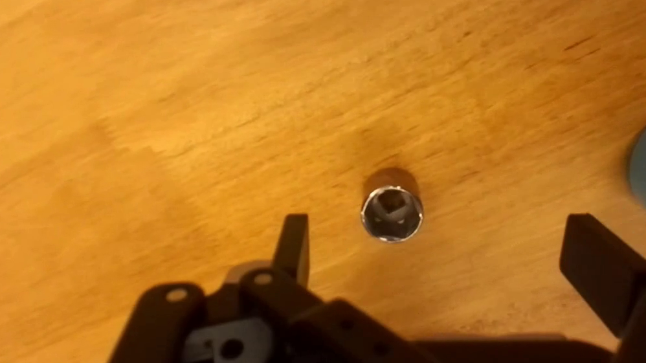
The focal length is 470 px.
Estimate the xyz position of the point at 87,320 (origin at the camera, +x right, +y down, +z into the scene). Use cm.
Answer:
(-13.1, 7.8, 27.5)

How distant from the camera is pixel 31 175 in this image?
0.252 m

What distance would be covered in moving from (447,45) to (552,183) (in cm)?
8.1

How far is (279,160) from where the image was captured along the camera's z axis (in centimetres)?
23.1

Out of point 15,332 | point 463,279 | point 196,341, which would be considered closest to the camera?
point 196,341

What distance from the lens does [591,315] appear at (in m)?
0.233

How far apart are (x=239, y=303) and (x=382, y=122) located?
128 millimetres

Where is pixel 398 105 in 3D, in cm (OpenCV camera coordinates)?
(3.5, -3.5, 21.5)

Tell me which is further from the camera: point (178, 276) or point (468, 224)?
point (178, 276)

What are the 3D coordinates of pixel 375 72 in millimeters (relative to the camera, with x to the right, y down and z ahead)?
(24, -49, 212)

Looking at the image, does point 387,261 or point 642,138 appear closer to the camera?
point 642,138

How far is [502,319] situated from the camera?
240mm

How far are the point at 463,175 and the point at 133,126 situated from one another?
6.30 inches

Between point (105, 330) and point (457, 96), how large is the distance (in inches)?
8.98

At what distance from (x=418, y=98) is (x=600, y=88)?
0.259ft

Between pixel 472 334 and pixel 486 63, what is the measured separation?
0.457 feet

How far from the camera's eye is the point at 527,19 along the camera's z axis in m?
0.196

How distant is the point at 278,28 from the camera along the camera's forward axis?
0.695 feet

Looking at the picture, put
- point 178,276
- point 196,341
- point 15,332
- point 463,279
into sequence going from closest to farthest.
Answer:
point 196,341 < point 463,279 < point 178,276 < point 15,332

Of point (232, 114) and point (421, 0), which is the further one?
point (232, 114)

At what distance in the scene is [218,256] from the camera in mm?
251

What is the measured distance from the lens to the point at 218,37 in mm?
217

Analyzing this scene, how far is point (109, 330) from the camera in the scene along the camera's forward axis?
27.5 centimetres
